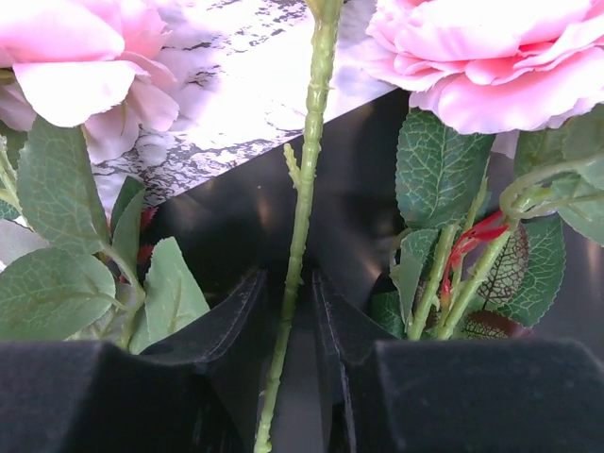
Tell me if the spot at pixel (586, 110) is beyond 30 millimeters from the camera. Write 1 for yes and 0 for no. 1
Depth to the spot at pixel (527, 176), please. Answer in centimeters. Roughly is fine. 8 centimeters
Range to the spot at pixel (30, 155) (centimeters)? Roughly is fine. 10 centimeters
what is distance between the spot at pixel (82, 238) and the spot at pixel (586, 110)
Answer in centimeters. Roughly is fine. 13 centimeters
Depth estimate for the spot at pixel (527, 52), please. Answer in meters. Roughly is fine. 0.08 meters
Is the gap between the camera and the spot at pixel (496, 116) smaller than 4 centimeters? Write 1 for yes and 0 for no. 0
